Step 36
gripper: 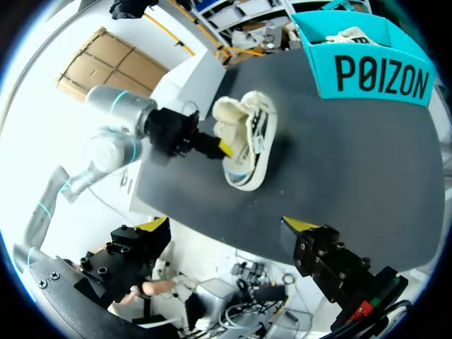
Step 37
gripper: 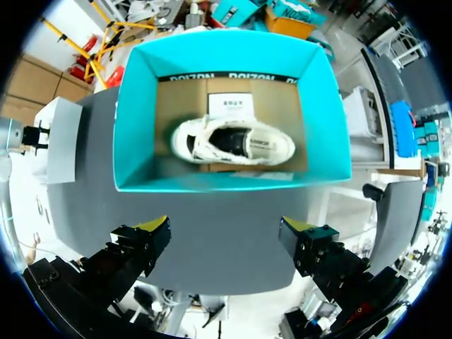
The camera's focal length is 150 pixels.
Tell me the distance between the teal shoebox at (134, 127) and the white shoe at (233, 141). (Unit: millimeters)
~196 mm
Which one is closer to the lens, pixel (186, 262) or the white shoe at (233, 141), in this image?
It looks like the white shoe at (233, 141) is nearer.
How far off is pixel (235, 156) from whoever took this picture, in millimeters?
I'd say 244 mm.
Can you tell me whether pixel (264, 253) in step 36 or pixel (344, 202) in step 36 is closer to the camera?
Pixel (344, 202) in step 36 is closest.
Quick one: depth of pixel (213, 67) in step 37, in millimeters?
It's about 295 mm away.
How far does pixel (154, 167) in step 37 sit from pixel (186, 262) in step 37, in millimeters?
Roughly 276 mm.
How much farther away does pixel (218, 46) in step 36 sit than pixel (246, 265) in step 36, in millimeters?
Close to 775 mm.
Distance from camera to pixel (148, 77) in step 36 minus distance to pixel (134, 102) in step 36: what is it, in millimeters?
Pixel (148, 77) in step 36 is 1004 mm farther back.
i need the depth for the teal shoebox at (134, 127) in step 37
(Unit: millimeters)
Approximately 249 mm.
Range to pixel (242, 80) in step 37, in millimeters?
338 mm from the camera.
